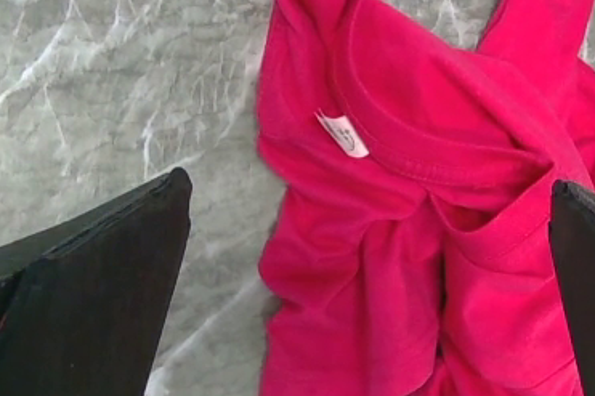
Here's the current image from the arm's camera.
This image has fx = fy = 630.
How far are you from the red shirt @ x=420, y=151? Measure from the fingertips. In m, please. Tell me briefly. Close to 0.165 m.
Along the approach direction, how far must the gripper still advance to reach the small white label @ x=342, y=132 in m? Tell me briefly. Looks like 0.113 m.
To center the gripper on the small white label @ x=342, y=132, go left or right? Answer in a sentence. The answer is left.
